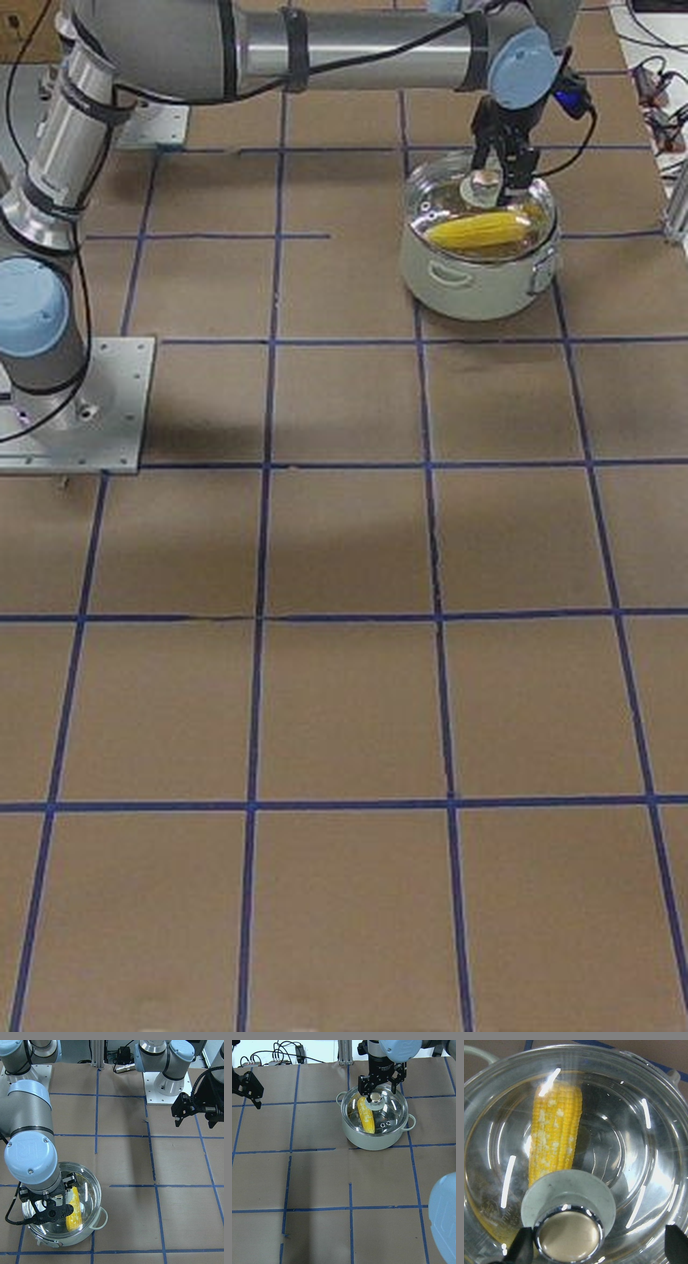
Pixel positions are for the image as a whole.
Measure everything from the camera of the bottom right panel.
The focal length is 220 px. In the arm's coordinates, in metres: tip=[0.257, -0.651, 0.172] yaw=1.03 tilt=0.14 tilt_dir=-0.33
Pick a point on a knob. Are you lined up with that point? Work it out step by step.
Knob: pixel (568, 1235)
Spot straight below the gripper: (597, 1230)
Gap right in the image ~ -0.021 m
Gap up in the image ~ 0.011 m, ignoring height (the point only appears below the landing spot because of the viewpoint)
Image right, in the arm's axes = (cos(yaw), sin(yaw)) = (cos(1.03), sin(1.03)) = (0.515, 0.857)
Image up, in the arm's axes = (-sin(yaw), cos(yaw)) = (-0.857, 0.515)
Move = gap right * image right + gap up * image up = -0.021 * (0.515, 0.857) + 0.011 * (-0.857, 0.515) = (-0.020, -0.012) m
Target = tip + move = (0.257, -0.651) + (-0.020, -0.012) = (0.237, -0.663) m
Length of the move = sqrt((-0.020)**2 + (-0.012)**2) = 0.023 m
Lined up (within 0.02 m)? 0.023 >= 0.02, so no
